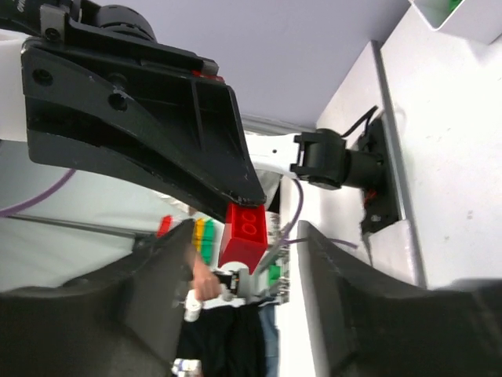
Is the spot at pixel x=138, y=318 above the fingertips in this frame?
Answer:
No.
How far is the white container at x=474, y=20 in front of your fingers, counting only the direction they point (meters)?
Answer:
0.268 meters.
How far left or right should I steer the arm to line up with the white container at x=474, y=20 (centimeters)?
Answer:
Right: 23.8 centimeters.
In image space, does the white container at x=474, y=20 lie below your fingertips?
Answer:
No.
